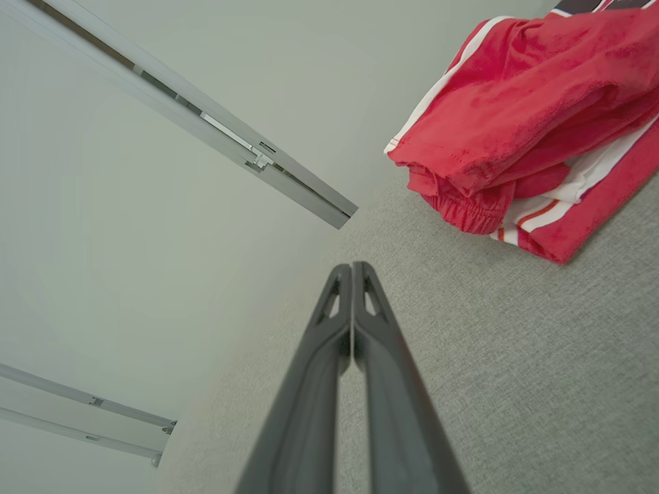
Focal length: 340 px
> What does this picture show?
It shows a grey gripper over a light grey textured surface, with folded red and white fabric in the upper right and pale panels with rails on the left.
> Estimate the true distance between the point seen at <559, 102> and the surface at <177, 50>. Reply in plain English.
Straight-line distance, the point seen at <559, 102> to the surface at <177, 50>: 65.5 cm.
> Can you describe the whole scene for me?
A two-fingered grey gripper reaches in from the bottom edge over a light grey, fabric-like surface. In the upper right lies folded red cloth with white stripes. On the left are pale, smooth panels crossed by metallic-looking rails.
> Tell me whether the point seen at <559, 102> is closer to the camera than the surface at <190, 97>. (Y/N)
Y
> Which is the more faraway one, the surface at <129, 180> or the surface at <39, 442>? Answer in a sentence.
Of the surface at <129, 180> and the surface at <39, 442>, the camera is farther from the surface at <39, 442>.
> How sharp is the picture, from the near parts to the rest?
The red fabric is fairly clear, while the nearest parts of the gripper are blurry.
